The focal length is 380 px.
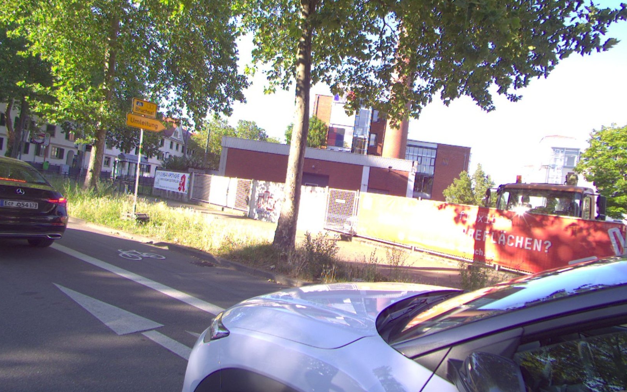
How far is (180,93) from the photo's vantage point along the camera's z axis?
20979 millimetres

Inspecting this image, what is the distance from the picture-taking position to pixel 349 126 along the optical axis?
54.3 metres

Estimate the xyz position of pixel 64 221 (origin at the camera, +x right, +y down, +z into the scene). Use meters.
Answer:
(-3.97, 0.40, 6.14)

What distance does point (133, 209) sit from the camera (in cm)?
1268

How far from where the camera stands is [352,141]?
54.3 metres

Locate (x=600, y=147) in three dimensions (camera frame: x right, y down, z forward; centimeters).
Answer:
(1926, -316, 2549)

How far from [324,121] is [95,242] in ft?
187

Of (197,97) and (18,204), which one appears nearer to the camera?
(18,204)

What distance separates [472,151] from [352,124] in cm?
2346

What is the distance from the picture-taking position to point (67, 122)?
51.7 feet

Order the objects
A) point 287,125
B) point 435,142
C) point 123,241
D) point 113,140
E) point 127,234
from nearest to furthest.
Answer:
1. point 123,241
2. point 127,234
3. point 287,125
4. point 435,142
5. point 113,140

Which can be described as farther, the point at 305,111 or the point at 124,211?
the point at 124,211

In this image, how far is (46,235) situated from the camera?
5.93 m

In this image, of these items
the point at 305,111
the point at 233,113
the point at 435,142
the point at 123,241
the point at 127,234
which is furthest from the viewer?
the point at 435,142

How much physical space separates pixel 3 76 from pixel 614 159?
42.4m

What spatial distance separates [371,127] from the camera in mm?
62920

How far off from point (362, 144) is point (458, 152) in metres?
16.3

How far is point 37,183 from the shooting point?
248 inches

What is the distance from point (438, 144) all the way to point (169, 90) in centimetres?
5124

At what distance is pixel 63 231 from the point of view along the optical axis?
6213 mm

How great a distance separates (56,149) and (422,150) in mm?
57716

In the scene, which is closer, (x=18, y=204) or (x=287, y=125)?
(x=18, y=204)

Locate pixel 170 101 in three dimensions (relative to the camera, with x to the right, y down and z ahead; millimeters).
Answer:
(-7249, -4611, 19471)
